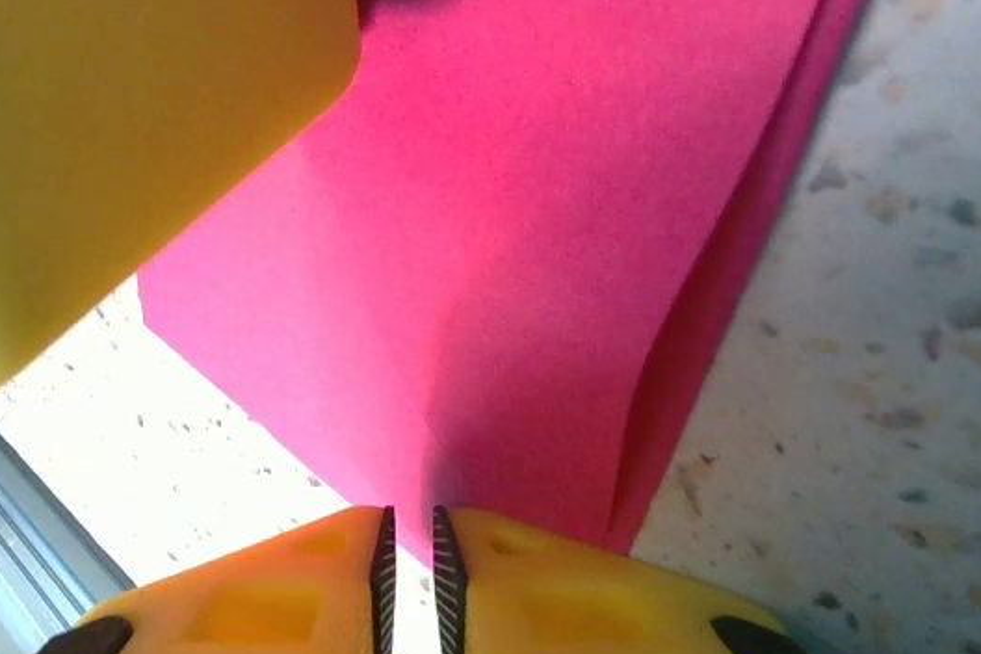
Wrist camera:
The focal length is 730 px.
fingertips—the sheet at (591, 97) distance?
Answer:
61 millimetres.
